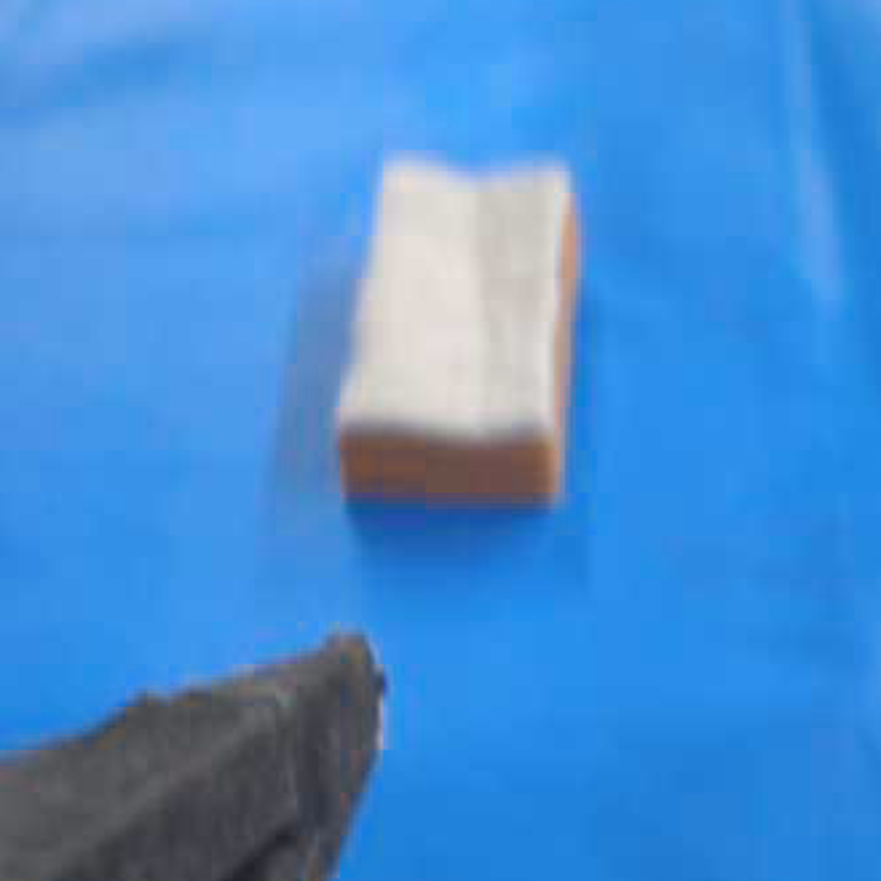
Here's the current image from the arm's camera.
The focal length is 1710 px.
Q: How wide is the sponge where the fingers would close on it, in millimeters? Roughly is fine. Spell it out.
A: fifty-six millimetres
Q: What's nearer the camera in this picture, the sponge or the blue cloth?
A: the blue cloth
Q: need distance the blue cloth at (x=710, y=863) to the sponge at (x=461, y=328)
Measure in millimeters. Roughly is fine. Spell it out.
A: one hundred sixty-one millimetres
